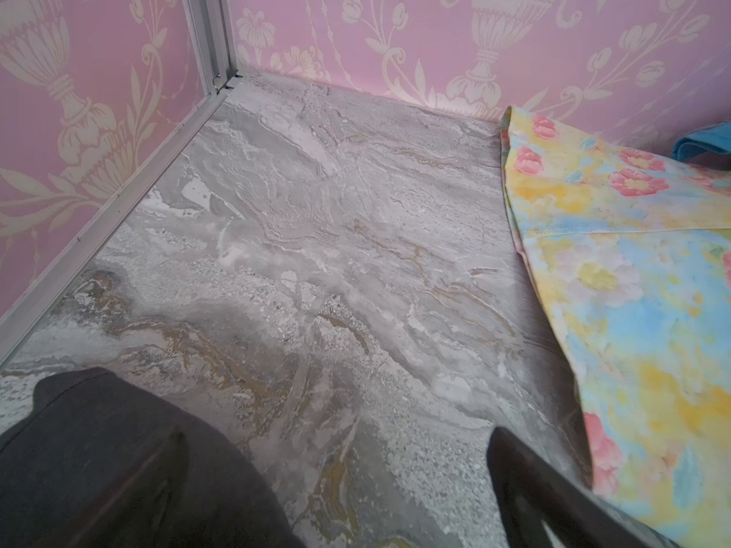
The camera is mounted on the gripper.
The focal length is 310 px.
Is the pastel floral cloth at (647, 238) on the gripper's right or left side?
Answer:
right
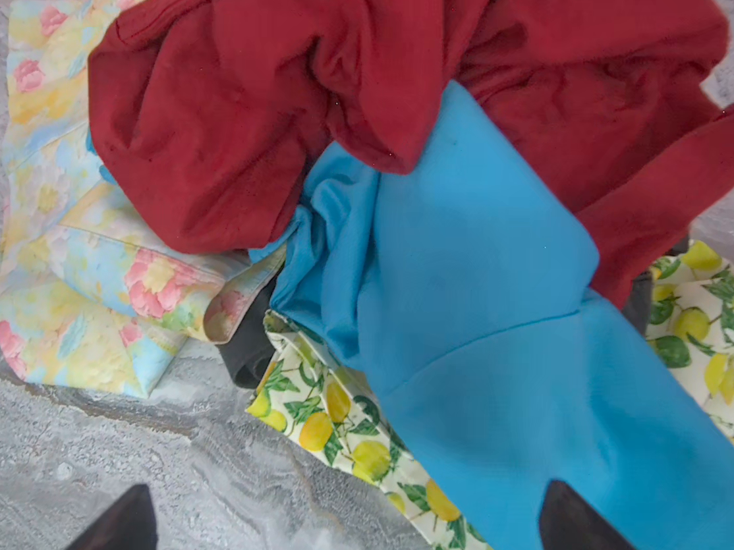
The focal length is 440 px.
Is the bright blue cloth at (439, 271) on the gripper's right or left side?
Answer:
right
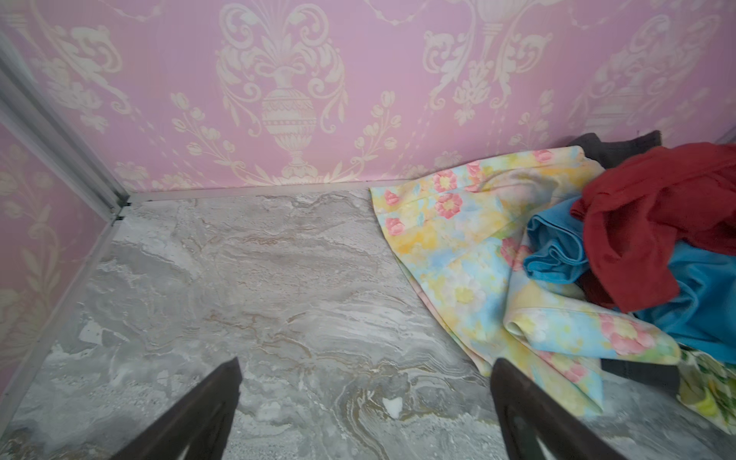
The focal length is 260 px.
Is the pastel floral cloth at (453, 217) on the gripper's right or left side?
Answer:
right
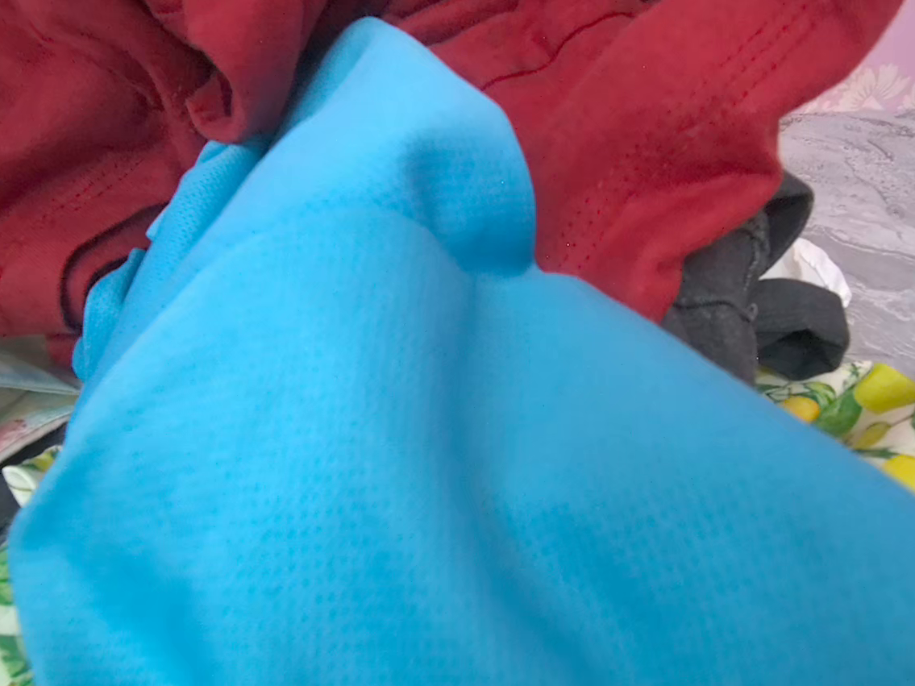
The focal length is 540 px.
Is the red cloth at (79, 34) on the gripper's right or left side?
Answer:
left
